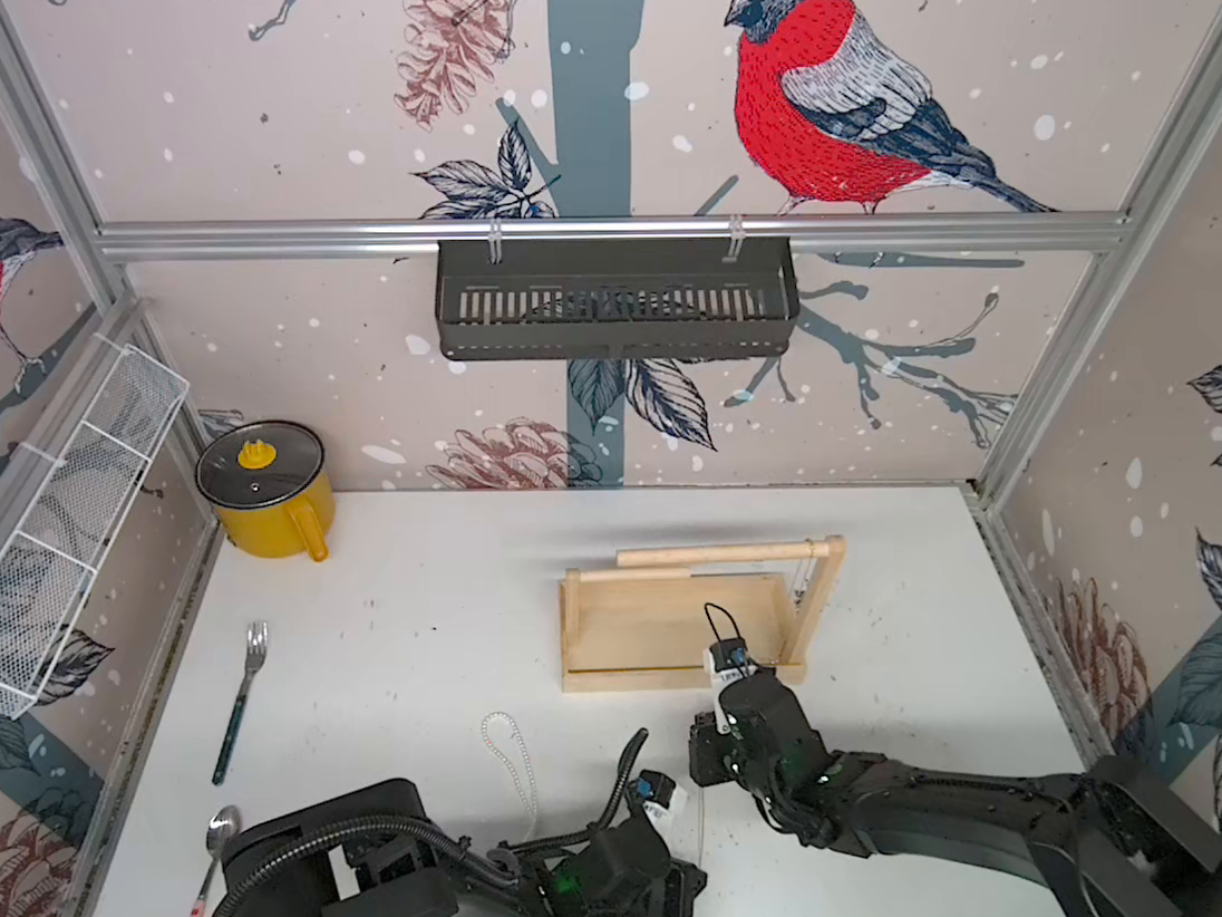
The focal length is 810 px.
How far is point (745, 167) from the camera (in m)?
0.920
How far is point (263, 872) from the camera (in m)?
0.478
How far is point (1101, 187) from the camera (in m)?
0.914
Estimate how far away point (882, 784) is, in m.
0.635
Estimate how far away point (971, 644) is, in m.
1.058
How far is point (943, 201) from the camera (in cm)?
94.0
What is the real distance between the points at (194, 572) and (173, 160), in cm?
56.6
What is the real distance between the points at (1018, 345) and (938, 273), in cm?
16.8
